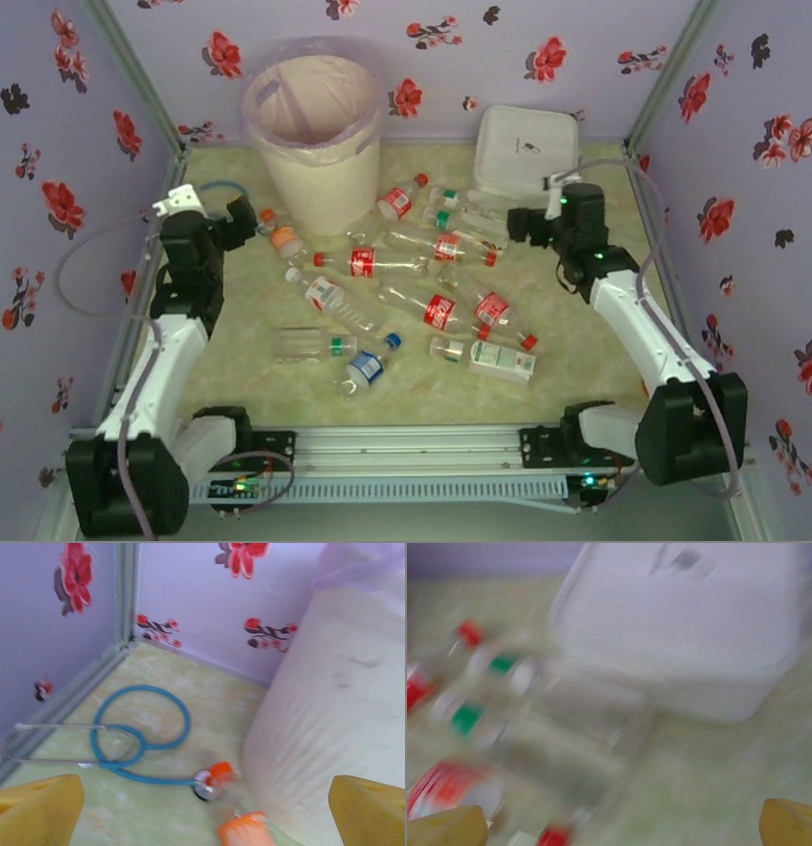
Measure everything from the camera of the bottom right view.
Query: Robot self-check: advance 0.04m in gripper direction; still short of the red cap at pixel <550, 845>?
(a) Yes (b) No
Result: a
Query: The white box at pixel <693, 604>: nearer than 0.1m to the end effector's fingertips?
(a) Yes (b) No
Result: b
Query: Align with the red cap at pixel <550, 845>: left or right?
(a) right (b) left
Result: b
